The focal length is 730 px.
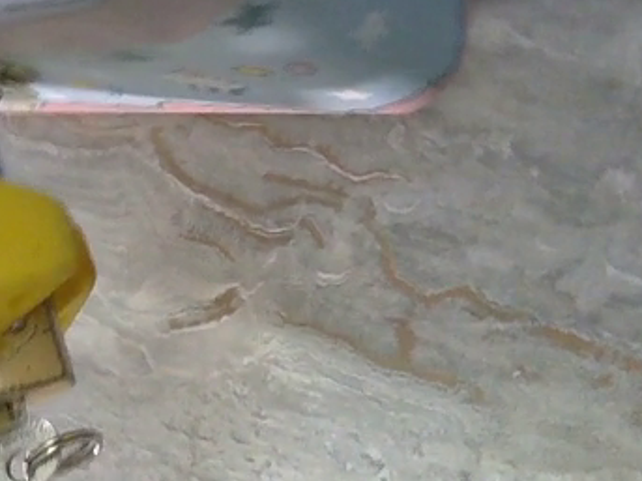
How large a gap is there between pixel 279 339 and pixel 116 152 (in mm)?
73

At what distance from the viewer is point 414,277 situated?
14.5 centimetres

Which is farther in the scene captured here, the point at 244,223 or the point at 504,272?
the point at 244,223

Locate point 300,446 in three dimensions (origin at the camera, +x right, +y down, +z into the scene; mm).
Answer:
(-5, 45, 158)

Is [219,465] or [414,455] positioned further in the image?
[219,465]

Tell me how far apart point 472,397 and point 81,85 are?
3.88 inches

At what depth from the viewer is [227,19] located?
0.318 feet

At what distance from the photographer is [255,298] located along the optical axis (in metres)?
0.17

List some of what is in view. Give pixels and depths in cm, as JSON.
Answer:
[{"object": "key", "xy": [19, 450], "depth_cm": 12.5}, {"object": "padlock", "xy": [4, 356], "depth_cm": 12.7}]

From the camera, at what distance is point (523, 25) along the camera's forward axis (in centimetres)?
13.7

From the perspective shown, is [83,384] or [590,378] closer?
[590,378]

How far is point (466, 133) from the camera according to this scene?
141 millimetres

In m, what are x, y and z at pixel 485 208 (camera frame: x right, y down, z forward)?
(0.030, -0.006, 0.138)

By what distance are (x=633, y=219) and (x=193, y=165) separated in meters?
0.10

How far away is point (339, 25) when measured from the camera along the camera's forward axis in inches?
4.27

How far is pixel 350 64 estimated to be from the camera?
0.12 metres

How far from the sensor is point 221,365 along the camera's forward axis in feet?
0.56
